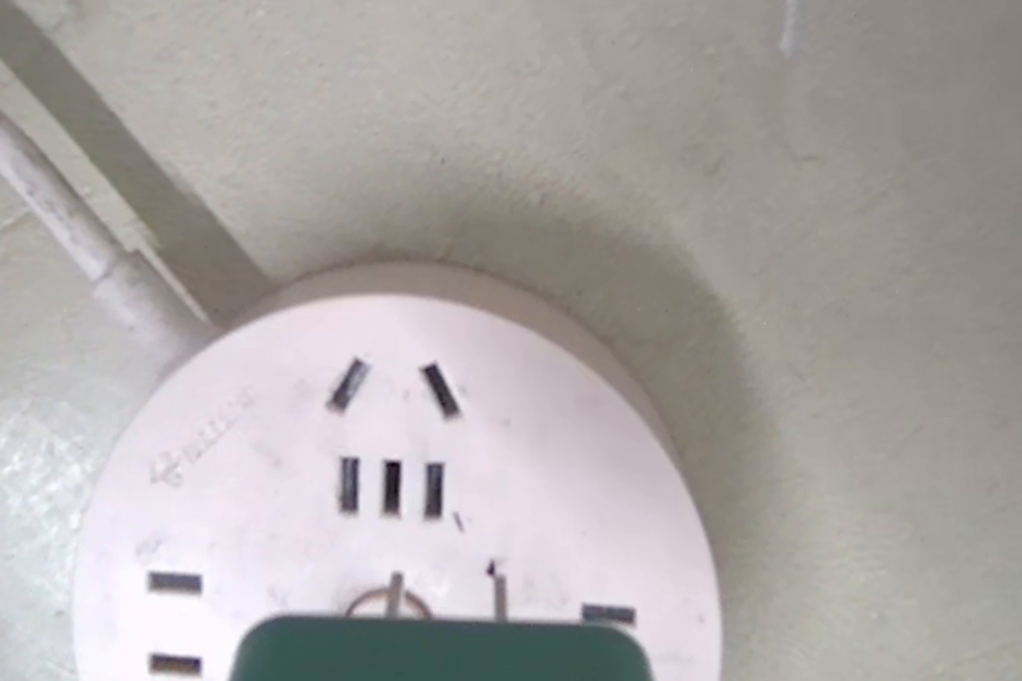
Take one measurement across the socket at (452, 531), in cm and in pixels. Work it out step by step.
True size: about 9.4 cm
Edge pixels: (77, 554), (697, 516)
Size in the image = sqrt((697 - 77)^2 + (554 - 516)^2) = 621 px
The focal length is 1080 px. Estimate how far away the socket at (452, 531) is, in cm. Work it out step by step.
Distance = focal length * true size / size in the image = 1080 * 9.4 / 621 = 16.3 cm
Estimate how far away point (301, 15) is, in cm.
18.0
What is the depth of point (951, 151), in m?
0.174
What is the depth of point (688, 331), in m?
0.182
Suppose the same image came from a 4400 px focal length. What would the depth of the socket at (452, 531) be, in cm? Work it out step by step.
Distance = focal length * true size / size in the image = 4400 * 9.4 / 621 = 66.6 cm
